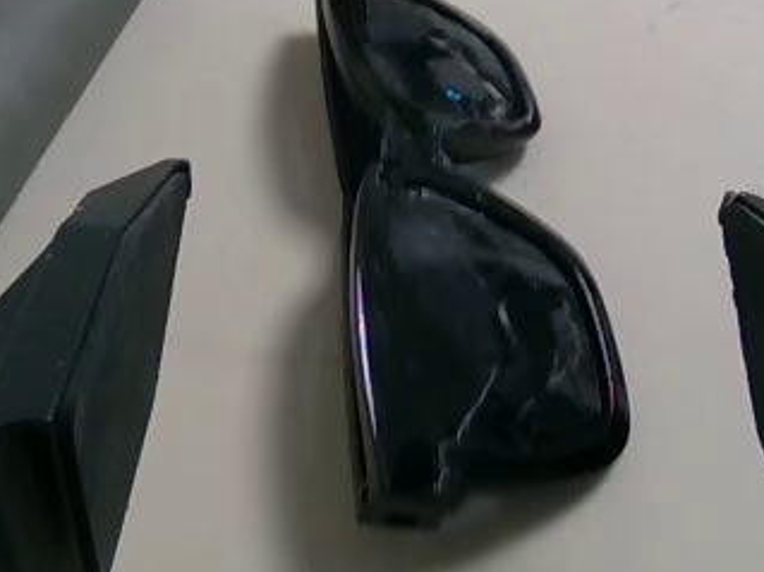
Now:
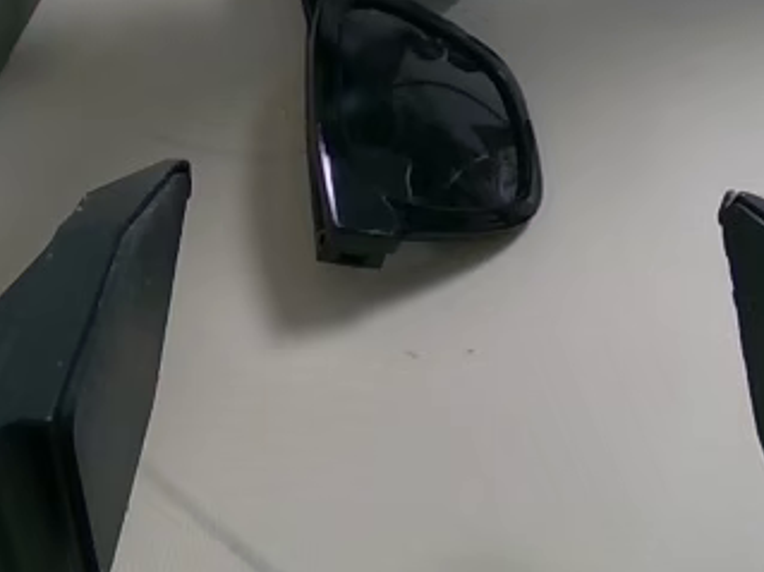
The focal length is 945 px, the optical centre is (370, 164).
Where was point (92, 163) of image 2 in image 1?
hidden
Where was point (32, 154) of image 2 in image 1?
hidden
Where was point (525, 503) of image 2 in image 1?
out of view
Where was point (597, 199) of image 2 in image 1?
[695, 427]
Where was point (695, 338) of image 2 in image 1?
out of view
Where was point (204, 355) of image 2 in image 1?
out of view
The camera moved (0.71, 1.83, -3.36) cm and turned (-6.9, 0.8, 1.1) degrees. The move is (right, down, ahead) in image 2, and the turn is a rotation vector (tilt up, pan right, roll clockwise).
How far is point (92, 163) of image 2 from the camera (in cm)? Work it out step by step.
Match in image 1: hidden, so can't triangulate
Depth ≈ 21.2 cm
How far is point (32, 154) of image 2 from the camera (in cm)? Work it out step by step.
Match in image 1: hidden, so can't triangulate
Depth ≈ 21.3 cm
